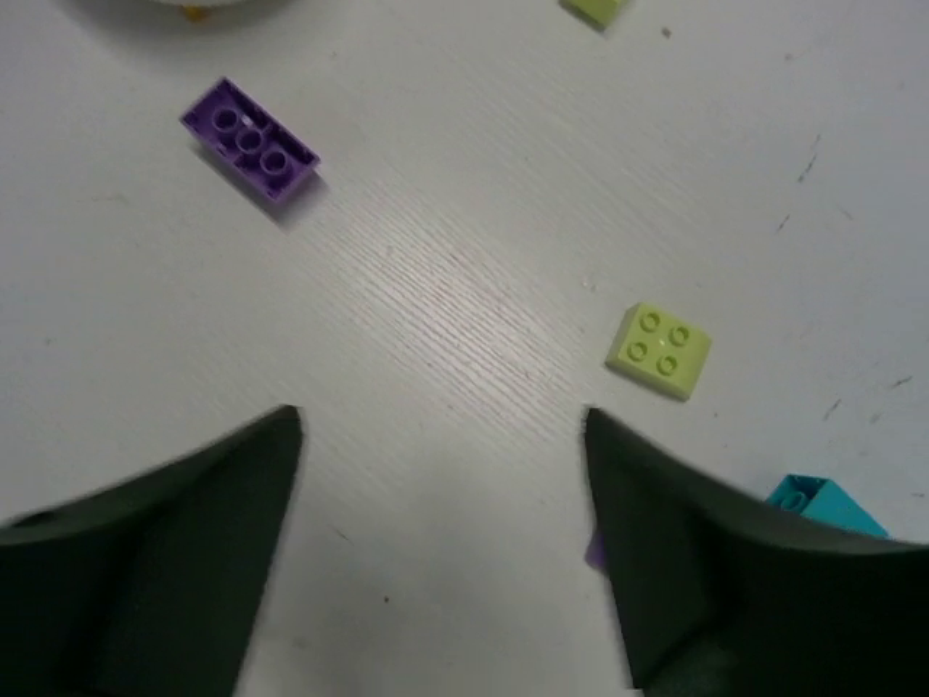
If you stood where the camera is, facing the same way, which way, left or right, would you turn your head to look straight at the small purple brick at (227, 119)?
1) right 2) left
2
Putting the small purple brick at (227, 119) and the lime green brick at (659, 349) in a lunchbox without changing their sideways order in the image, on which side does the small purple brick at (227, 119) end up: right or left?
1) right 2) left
2
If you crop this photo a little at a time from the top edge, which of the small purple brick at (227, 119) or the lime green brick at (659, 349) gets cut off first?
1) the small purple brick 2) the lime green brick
1
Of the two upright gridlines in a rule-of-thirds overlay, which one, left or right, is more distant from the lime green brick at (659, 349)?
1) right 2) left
2
